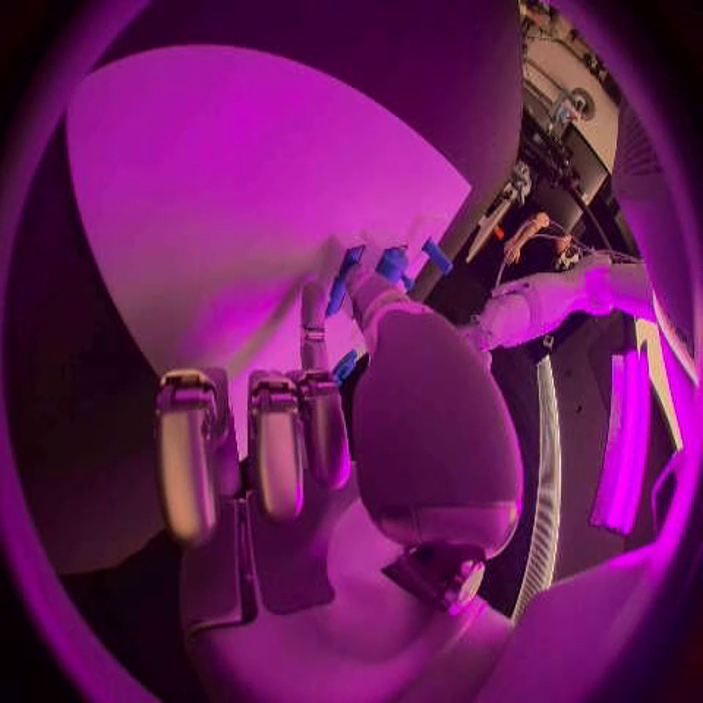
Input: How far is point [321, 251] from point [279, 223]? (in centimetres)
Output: 3.9
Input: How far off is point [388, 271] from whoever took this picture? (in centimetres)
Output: 14.5
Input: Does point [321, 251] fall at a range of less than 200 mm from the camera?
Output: Yep
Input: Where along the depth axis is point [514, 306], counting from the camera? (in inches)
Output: 12.7
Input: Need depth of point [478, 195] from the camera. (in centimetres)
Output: 30.4
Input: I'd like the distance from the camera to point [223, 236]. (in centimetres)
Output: 6.7
